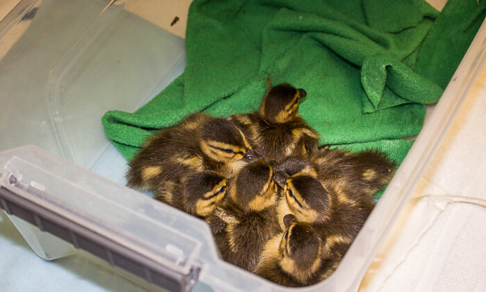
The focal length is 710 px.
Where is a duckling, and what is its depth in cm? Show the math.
Location: (190, 151)
Endpoints: (129, 168), (244, 138)
Span in pixels = √((244 - 129)² + (168 - 138)²) = 119 px
Physical span ≈ 11.5 cm
Depth = focal length × physical span / span in pixels = 710 × 11.5 / 119 = 68.6 cm
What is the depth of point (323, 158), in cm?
69.4
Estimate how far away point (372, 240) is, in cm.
54.2
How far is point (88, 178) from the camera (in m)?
0.540
